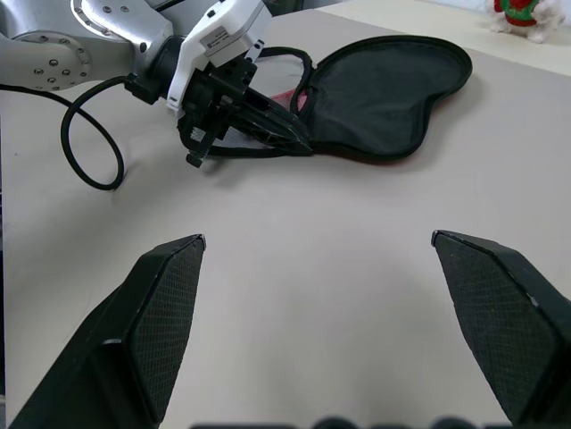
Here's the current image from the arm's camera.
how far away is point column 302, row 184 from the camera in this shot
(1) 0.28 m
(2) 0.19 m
(1)
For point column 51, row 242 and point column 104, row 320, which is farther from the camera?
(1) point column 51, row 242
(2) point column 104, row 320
(1)
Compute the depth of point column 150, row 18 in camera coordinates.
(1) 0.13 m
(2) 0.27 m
(2)
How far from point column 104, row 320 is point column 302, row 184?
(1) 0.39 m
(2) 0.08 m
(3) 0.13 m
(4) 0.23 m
(4)
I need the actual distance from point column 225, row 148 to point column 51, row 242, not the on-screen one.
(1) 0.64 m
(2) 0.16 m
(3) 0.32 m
(2)
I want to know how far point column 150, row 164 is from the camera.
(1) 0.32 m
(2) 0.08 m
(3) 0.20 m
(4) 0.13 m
(1)
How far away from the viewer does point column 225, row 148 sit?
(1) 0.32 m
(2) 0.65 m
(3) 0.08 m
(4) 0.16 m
(1)
